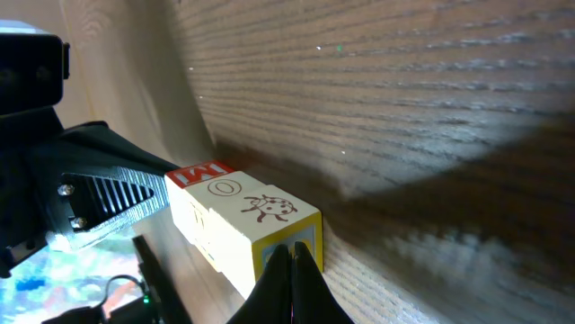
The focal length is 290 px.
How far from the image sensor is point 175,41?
17.3cm

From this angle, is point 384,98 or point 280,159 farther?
point 280,159

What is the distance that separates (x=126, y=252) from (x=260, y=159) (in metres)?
1.062

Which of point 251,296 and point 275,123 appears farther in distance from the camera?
point 275,123

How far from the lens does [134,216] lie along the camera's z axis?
0.556 ft

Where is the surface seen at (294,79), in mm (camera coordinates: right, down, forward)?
(3, -27, 96)

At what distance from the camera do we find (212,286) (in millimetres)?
253

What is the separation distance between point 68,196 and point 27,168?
0.024m

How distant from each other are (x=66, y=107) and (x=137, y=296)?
61.0 centimetres

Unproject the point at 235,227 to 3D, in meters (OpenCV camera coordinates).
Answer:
(-0.016, 0.022, 0.098)

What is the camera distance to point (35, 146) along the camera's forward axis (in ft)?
0.521

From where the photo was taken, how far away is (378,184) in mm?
79

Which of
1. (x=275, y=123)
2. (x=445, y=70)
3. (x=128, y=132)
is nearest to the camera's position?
(x=445, y=70)

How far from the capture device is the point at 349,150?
0.084 meters

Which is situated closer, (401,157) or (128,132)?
(401,157)

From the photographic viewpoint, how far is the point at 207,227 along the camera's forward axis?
0.116 meters

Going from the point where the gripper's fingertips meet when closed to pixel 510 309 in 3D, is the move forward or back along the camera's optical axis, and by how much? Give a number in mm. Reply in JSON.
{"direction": "back", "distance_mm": 35}

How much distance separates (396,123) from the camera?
7.0cm

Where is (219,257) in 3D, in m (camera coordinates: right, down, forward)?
(-0.025, 0.038, 0.114)

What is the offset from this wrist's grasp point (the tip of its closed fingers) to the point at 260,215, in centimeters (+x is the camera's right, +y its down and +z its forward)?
(-0.9, -1.5, 0.9)

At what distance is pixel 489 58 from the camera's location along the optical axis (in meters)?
0.052

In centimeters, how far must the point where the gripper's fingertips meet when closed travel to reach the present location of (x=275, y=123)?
5.2

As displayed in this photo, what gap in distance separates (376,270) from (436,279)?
1.9 centimetres

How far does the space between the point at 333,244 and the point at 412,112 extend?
55 mm

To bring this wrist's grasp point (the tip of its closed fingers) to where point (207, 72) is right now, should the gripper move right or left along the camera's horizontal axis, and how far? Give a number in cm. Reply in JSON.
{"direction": "left", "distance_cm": 4.0}

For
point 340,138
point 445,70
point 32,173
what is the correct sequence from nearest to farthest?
point 445,70 < point 340,138 < point 32,173

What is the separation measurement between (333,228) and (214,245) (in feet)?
0.159
